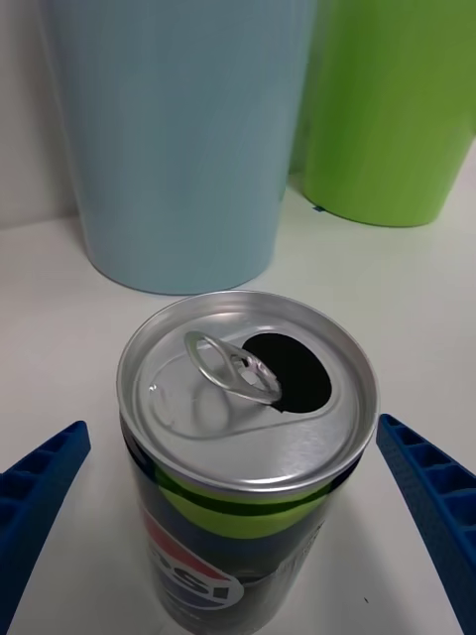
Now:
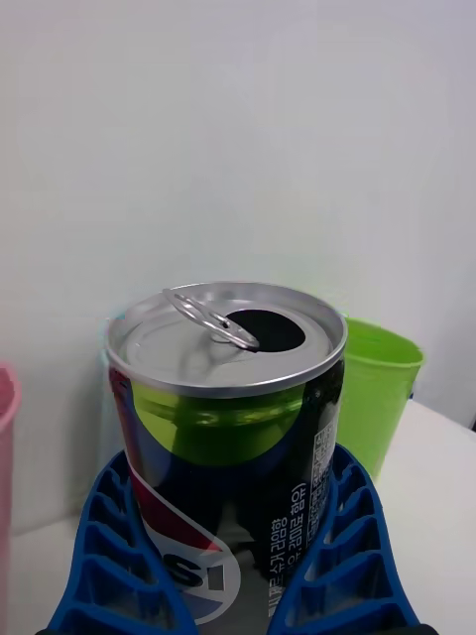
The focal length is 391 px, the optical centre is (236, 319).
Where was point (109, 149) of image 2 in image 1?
out of view
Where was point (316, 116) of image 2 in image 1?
out of view
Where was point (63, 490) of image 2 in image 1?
[45, 178]
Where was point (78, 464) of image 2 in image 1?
[55, 140]
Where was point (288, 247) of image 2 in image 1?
out of view
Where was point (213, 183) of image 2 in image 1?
out of view
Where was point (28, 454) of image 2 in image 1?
out of view
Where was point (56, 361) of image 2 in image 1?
out of view
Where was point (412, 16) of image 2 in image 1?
out of view
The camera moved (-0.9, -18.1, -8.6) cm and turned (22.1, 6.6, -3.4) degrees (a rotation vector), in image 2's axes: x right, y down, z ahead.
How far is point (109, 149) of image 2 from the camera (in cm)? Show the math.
Match in image 1: out of view, so can't triangulate
Estimated depth ≈ 31.7 cm
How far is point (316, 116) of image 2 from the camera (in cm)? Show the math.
Match in image 1: out of view, so can't triangulate
Estimated depth ≈ 43.2 cm
